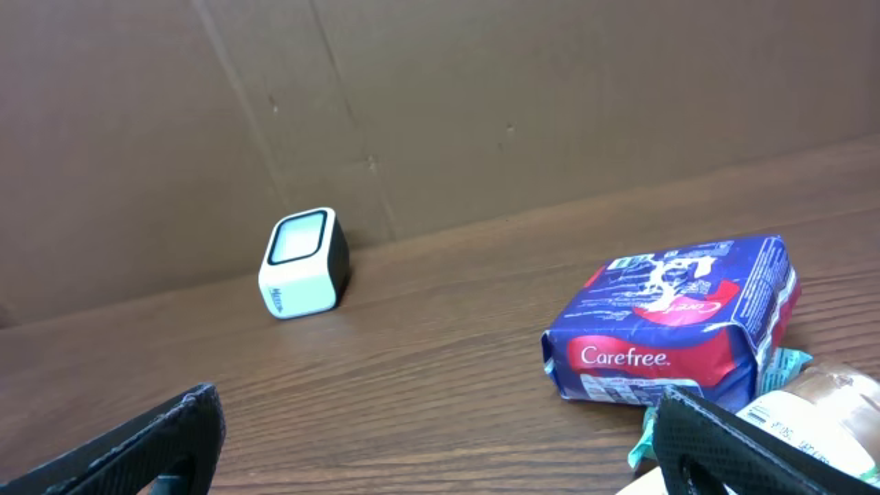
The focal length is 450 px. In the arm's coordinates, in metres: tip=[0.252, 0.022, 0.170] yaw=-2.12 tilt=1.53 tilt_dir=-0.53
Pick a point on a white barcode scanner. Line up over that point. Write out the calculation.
White barcode scanner: pixel (304, 270)
Spot straight below the gripper: below the picture
Gap right in the picture ≈ -0.202 m
Gap up in the picture ≈ 0.377 m
Picture right, in the arm's axes = (cos(yaw), sin(yaw)) = (cos(-2.12), sin(-2.12)) = (-0.522, -0.853)
Picture up, in the arm's axes = (-sin(yaw), cos(yaw)) = (0.853, -0.522)
Move = gap right × picture right + gap up × picture up = -0.202 × (-0.522, -0.853) + 0.377 × (0.853, -0.522) = (0.427, -0.024) m
New position = tip + move = (0.252, 0.022) + (0.427, -0.024) = (0.679, -0.002) m
Length of the move = √(0.427² + (-0.024)²) = 0.428 m
Lined up already (within 0.02 m)? 0.428 ≥ 0.02, so no
